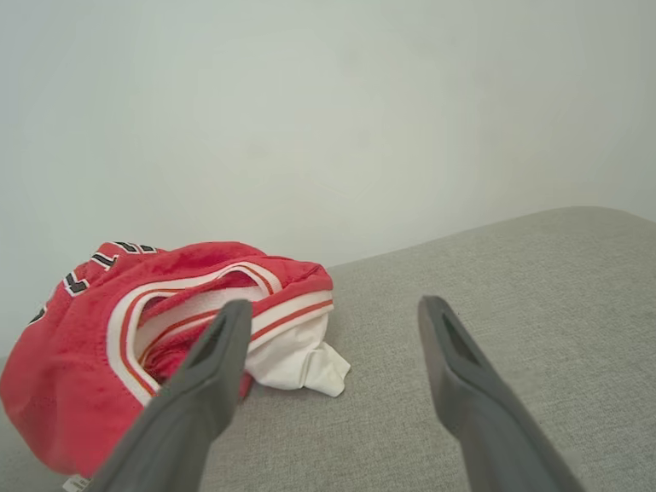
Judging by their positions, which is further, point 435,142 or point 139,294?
point 435,142

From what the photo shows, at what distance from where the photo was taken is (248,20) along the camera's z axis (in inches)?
21.33

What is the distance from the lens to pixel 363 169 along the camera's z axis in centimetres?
59.8

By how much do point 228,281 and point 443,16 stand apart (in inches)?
17.91

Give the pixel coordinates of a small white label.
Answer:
(77, 483)

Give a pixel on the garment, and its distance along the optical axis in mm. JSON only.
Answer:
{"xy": [77, 369], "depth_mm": 221}

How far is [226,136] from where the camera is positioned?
58.1 centimetres

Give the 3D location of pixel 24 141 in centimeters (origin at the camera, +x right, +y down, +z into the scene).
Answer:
(-39.3, -13.5, 57.4)

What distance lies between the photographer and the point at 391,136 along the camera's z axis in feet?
1.92

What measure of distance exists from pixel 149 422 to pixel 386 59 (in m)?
0.56

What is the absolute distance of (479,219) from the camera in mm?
623

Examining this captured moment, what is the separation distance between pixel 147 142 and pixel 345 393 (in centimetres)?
46.5

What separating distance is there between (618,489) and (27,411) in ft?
0.98

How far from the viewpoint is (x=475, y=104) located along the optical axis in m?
0.58

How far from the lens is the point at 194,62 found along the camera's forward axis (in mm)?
554

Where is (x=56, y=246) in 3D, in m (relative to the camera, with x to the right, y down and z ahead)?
(-0.387, 0.002, 0.617)

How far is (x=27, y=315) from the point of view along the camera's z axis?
0.65 m

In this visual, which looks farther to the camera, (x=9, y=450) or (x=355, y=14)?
(x=355, y=14)

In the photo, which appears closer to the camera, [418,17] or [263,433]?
[263,433]
